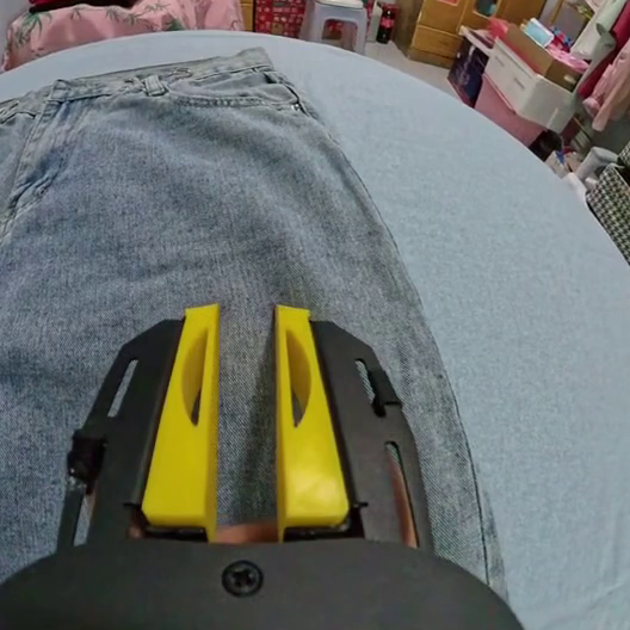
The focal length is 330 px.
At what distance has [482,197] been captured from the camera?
0.27 metres

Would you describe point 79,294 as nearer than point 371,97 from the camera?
Yes

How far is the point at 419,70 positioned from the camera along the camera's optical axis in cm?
208.9

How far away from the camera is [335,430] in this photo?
0.257 ft

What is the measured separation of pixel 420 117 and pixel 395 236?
0.17 meters

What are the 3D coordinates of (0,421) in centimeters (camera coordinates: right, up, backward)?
(-15.9, -5.5, -11.3)

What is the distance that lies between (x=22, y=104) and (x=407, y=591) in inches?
17.46

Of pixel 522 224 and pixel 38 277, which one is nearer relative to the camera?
pixel 38 277

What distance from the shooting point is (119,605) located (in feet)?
0.11

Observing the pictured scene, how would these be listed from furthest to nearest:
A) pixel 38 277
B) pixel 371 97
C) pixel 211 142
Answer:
pixel 371 97 > pixel 211 142 > pixel 38 277

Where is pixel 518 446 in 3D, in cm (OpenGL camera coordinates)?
(13.2, -8.0, -18.3)

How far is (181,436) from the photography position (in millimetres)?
69

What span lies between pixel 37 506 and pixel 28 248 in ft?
0.52

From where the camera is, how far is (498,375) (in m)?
0.20

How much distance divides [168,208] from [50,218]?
0.278ft

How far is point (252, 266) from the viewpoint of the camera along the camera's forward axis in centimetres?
18.2

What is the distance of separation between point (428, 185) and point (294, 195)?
12.1 cm

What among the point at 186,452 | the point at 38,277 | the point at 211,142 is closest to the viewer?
the point at 186,452

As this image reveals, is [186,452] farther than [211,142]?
No

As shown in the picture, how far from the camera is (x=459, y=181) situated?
26.8 cm

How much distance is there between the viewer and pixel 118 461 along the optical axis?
0.06 meters

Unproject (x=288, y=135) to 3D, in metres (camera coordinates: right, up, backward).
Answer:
(-0.016, 0.135, -0.230)
